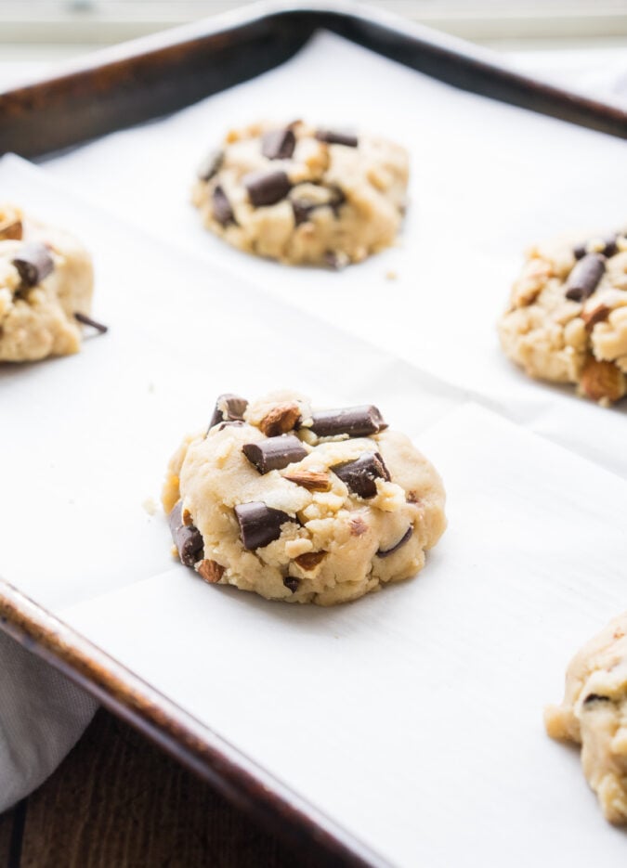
(1) Not the length, the width: how wide is the cookie dough @ (302, 500), in m?
Solution: Measured across, the cookie dough @ (302, 500) comes to 0.063 m.
(2) How far is the chocolate chunk @ (348, 421) located from the cookie dough @ (302, 500), in m?
Solution: The chocolate chunk @ (348, 421) and the cookie dough @ (302, 500) are 0.029 m apart.
(3) If you measured the chocolate chunk @ (348, 421) with a tape, what would you get along its longest side, in m?
Solution: In the real world, the longest dimension of the chocolate chunk @ (348, 421) is about 0.017 m.
